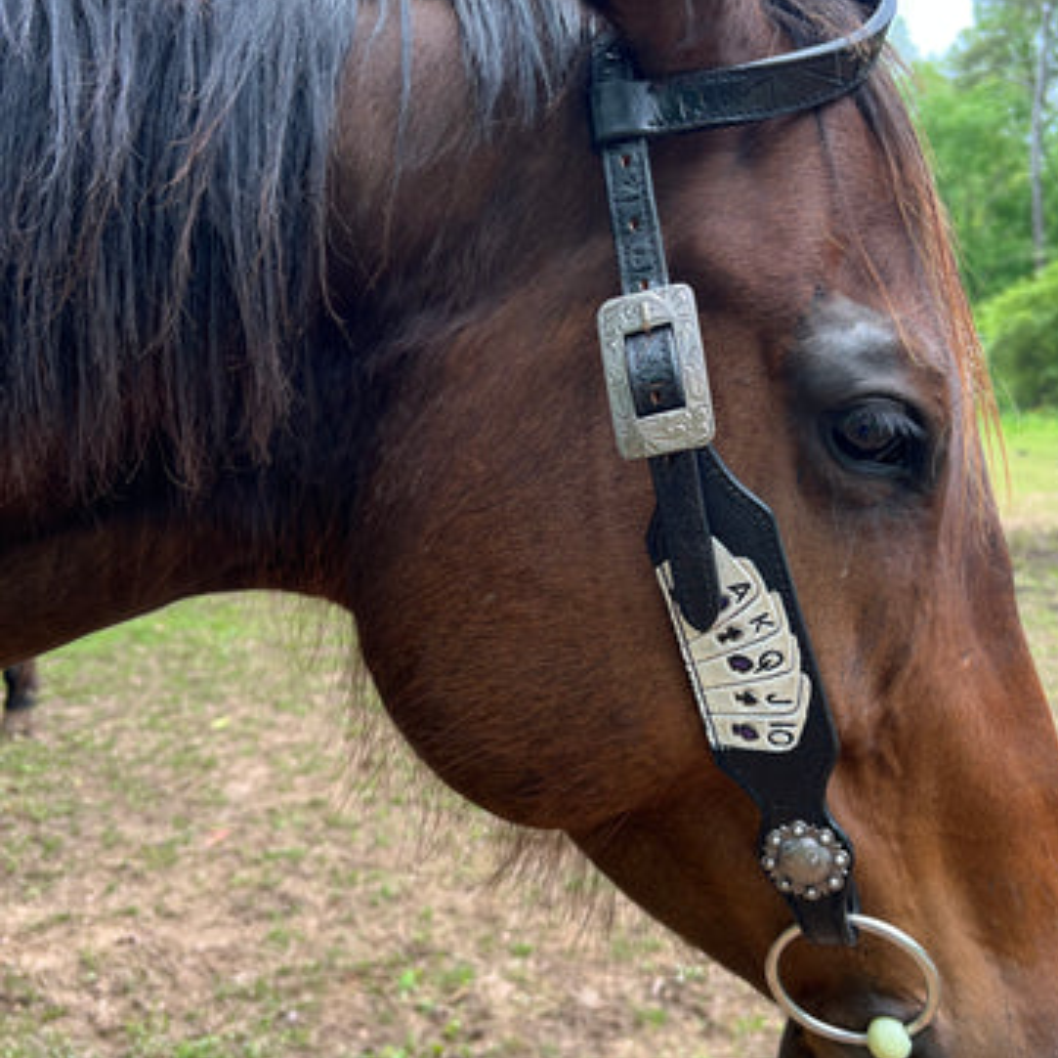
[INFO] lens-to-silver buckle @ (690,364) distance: 52 cm
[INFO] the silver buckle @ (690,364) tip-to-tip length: 7 cm
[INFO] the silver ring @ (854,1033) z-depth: 58 cm
